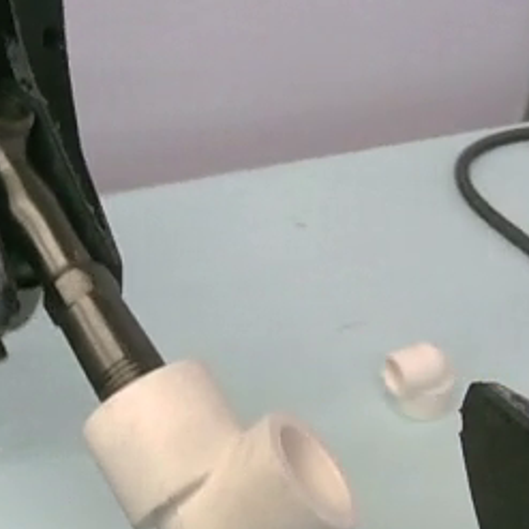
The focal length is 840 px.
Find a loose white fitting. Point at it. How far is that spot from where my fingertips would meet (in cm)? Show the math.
Where the fingertips would meet: at (216, 399), depth ≈ 14.9 cm
Loose white fitting: at (412, 380), depth ≈ 56.7 cm
Forward = object depth − fingertip depth = 56.7 − 14.9 = 41.8 cm
Right of the fingertips ≈ 12.9 cm
Down from the fingertips ≈ 3.4 cm
Total distance = √(forward² + right² + down²) = √(41.8² + 12.9² + 3.4²) = 43.9 cm
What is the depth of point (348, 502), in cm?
19.4
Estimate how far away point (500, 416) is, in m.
0.129
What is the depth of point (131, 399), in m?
0.199
